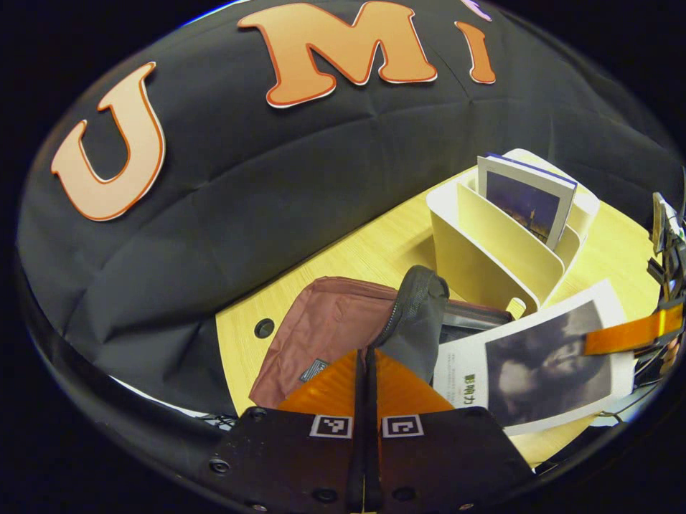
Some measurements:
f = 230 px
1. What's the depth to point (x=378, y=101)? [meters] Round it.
Depth: 0.35 metres.
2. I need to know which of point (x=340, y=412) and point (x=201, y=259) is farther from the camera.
That would be point (x=201, y=259).
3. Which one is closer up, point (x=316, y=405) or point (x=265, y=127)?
Point (x=316, y=405) is the nearer one.
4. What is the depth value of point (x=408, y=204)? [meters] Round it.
Its depth is about 0.62 metres.
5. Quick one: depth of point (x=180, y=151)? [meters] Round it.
Approximately 0.26 metres.
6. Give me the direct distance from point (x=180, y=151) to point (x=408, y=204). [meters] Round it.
roughly 0.58 metres
